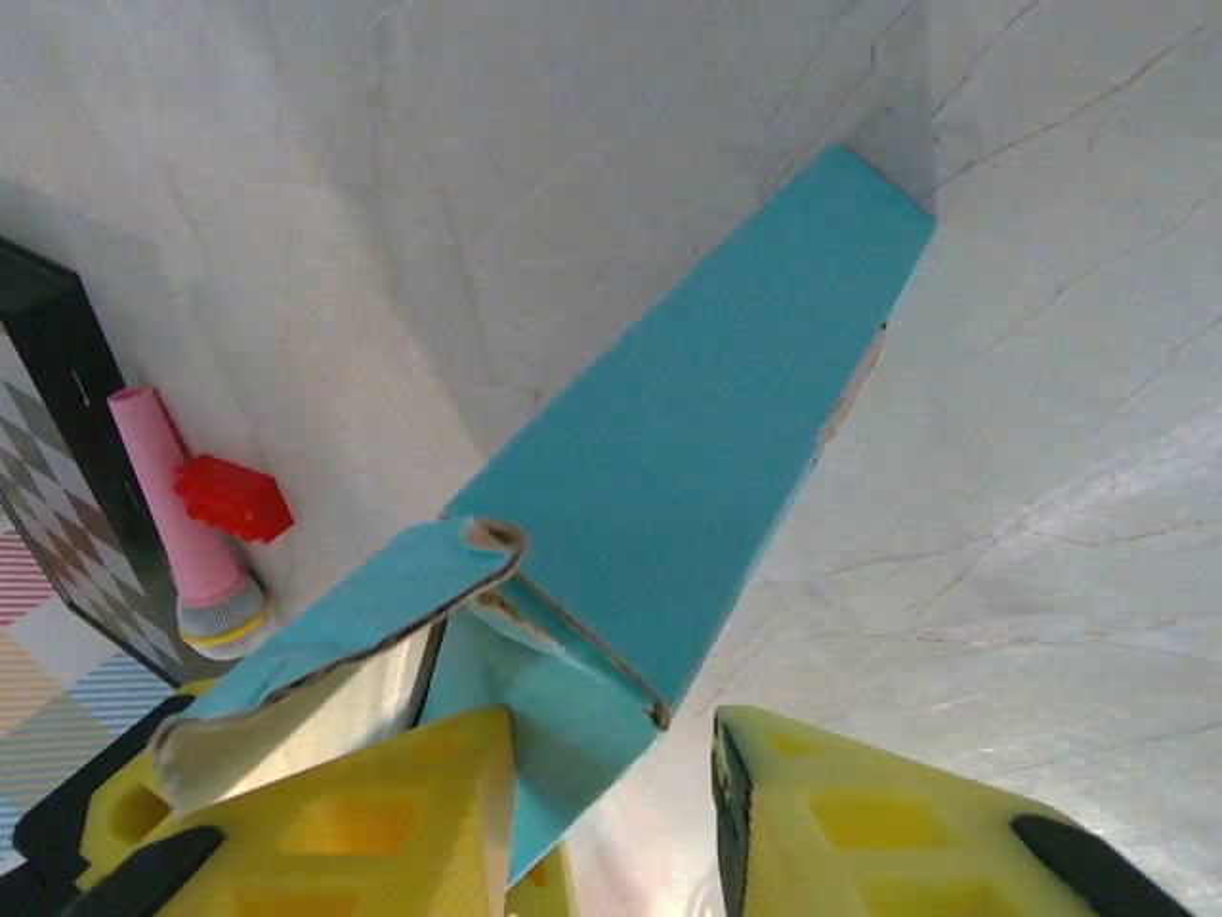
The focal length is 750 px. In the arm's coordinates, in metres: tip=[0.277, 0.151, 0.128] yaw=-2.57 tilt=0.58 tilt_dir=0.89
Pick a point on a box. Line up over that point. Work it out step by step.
Box: pixel (688, 440)
Going straight down, the gripper lands at: (614, 744)
Offset right in the picture ≈ -0.006 m (as if seen from straight overhead; perspective puts the point's pixel right of the landing spot)
Offset up in the picture ≈ 0.025 m
Picture right, in the arm's axes = (cos(yaw), sin(yaw)) = (cos(-2.57), sin(-2.57)) = (-0.841, -0.541)
Picture up, in the arm's axes = (-sin(yaw), cos(yaw)) = (0.541, -0.841)
Move = offset right × picture right + offset up × picture up = -0.006 × (-0.841, -0.541) + 0.025 × (0.541, -0.841) = (0.019, -0.018) m
Goal = tip + move = (0.277, 0.151) + (0.019, -0.018) = (0.296, 0.133) m
Length of the move = √(0.019² + (-0.018)²) = 0.026 m
Lined up already (within 0.02 m)? 0.026 ≥ 0.02, so no
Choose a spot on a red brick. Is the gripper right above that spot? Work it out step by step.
Red brick: pixel (235, 497)
Going straight down, the gripper lands at: (614, 744)
Offset right in the picture ≈ -0.287 m
Offset up in the picture ≈ -0.151 m (as if seen from straight overhead; perspective puts the point's pixel above the landing spot)
Picture right, in the arm's axes = (cos(yaw), sin(yaw)) = (cos(-2.57), sin(-2.57)) = (-0.841, -0.541)
Picture up, in the arm's axes = (-sin(yaw), cos(yaw)) = (0.541, -0.841)
Move = offset right × picture right + offset up × picture up = -0.287 × (-0.841, -0.541) + (-0.151) × (0.541, -0.841) = (0.160, 0.282) m
Goal = tip + move = (0.277, 0.151) + (0.160, 0.282) = (0.437, 0.433) m
Length of the move = √(0.160² + 0.282²) = 0.324 m
Lined up (within 0.02 m)? 0.324 ≥ 0.02, so no
